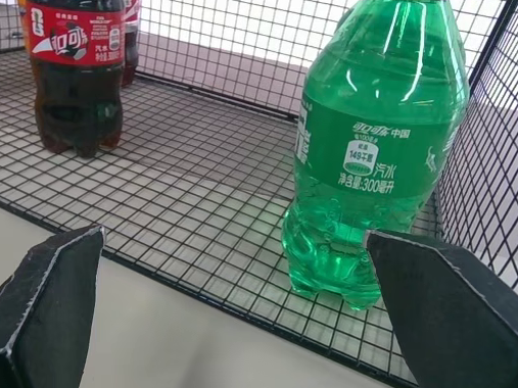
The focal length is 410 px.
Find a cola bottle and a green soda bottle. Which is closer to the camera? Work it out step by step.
Cola bottle: at (77, 53), depth ≈ 26.7 cm
Green soda bottle: at (377, 140), depth ≈ 14.5 cm
Comparison: 14.5 < 26.7
Closer to the camera: green soda bottle
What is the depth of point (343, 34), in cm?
15.4
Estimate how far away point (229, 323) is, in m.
0.19
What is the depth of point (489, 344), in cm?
6.3
